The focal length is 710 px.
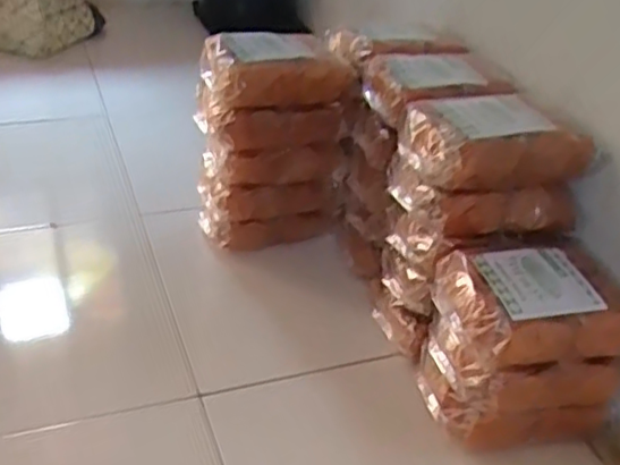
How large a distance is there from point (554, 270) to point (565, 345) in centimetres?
8.3

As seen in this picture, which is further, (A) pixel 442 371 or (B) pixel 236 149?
(B) pixel 236 149

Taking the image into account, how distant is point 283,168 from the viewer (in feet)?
3.193

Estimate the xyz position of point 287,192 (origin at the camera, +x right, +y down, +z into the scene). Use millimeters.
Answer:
(-32, -57, 999)

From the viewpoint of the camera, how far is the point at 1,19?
164.2 centimetres

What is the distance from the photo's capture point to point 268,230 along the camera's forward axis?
40.63 inches

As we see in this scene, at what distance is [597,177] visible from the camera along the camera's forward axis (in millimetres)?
770

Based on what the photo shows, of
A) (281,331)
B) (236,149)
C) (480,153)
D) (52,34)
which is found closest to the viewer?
(480,153)

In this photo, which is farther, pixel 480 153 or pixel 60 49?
pixel 60 49

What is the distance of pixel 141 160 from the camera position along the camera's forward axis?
1.663 m

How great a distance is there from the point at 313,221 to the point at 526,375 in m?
0.437

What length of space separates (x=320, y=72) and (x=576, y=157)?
33.4 cm

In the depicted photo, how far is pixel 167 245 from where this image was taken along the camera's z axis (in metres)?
1.187

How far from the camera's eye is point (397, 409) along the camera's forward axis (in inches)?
30.62

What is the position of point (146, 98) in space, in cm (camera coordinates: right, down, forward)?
(-34.7, -28.6, 149.3)

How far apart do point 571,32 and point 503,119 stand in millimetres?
612

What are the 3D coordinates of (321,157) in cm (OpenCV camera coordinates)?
(1.6, -10.5, 98.8)

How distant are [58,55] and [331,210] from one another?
1080 millimetres

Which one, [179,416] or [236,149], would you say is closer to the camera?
[179,416]

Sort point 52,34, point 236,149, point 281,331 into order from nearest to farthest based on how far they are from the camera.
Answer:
1. point 236,149
2. point 281,331
3. point 52,34

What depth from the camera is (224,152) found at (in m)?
0.946

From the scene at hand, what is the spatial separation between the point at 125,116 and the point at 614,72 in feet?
3.131

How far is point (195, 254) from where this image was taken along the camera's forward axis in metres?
1.175
